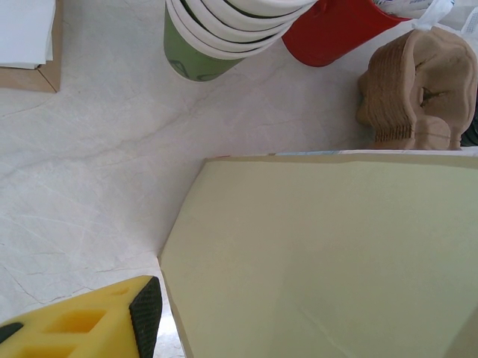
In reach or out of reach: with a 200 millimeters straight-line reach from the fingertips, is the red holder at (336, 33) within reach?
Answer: no
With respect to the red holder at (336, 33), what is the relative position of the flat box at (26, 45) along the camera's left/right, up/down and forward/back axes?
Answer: left 232 millimeters, down 48 millimeters and back 80 millimeters
